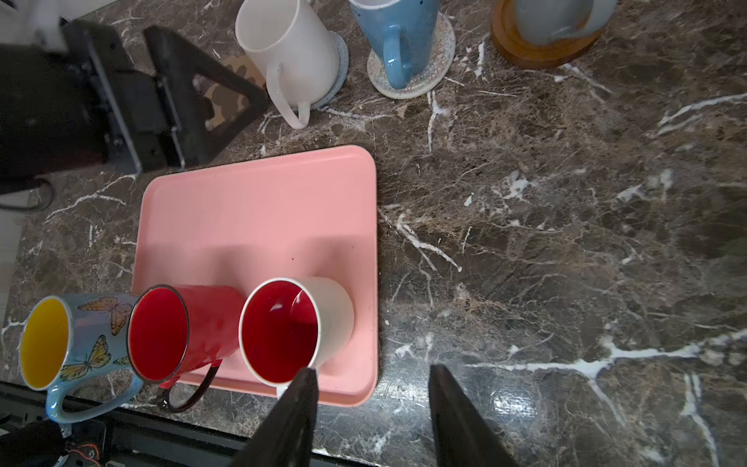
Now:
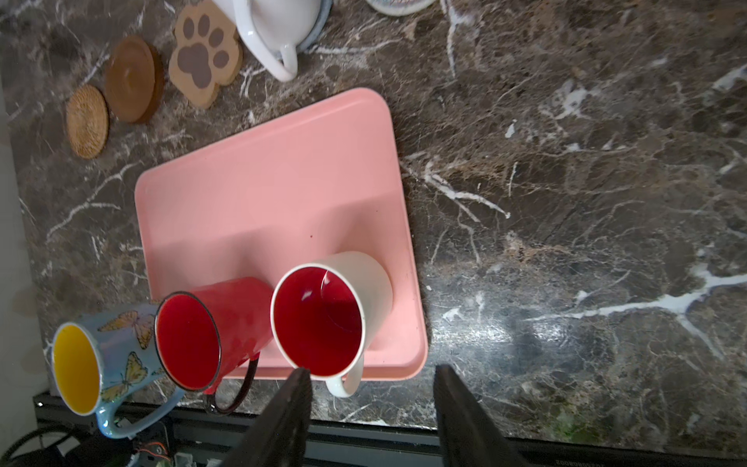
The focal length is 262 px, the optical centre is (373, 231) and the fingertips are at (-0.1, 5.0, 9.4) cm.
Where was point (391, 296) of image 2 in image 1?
[353, 325]
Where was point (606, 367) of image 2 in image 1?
[530, 420]
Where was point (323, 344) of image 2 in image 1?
[282, 357]
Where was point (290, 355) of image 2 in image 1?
[250, 361]
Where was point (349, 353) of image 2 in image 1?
[301, 366]
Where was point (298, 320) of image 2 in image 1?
[265, 329]
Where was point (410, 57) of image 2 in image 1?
[399, 130]
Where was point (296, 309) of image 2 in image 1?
[265, 318]
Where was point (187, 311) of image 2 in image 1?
[165, 304]
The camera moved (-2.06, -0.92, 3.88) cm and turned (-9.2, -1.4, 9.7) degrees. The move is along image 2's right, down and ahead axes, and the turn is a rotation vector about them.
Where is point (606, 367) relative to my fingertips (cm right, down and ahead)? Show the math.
In image 1: (530, 420)
Lens distortion: small
With the camera's turn undone = (530, 420) rotated by (9.2, 1.4, -9.7) degrees = (549, 338)
Parallax in x = 549 - 606 = -57 px
Pixels from centre = 549 - 373 = 176 px
Depth = (focal length * move right - pixels from centre * move ahead) / parallax = (262 * (-2.06) - 176 * 3.88) / (-57) = (-539.72 - 682.88) / (-57) = -1222.6 / (-57) = 21.4 cm
Right of the camera ~ 19.1 cm
Down from the camera ~ 10.5 cm
From the fingertips = (right, down, depth) - fingertips = (19.1, 10.5, 21.4) - (-0.1, 5.0, 9.4) = (19.2, 5.5, 12.0) cm
Between the fingers? no
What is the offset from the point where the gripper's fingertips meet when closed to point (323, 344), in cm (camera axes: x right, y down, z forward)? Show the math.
In image 1: (282, 357)
Lens distortion: small
With the camera's turn undone = (282, 357) rotated by (9.2, 1.4, -9.7) degrees = (312, 320)
Parallax in y = 320 - 344 = -24 px
Pixels from centre = 320 - 231 = 89 px
Depth = (focal length * move down - pixels from centre * move ahead) / parallax = (262 * (-0.92) - 89 * 3.88) / (-24) = (-241.04 - 345.32) / (-24) = -586.36 / (-24) = 24.4 cm
Right of the camera ~ -4.7 cm
Down from the camera ~ 9.9 cm
From the fingertips = (right, down, depth) - fingertips = (-4.7, 9.9, 24.4) - (-0.1, 5.0, 9.4) = (-4.6, 4.9, 15.0) cm
Between the fingers? no
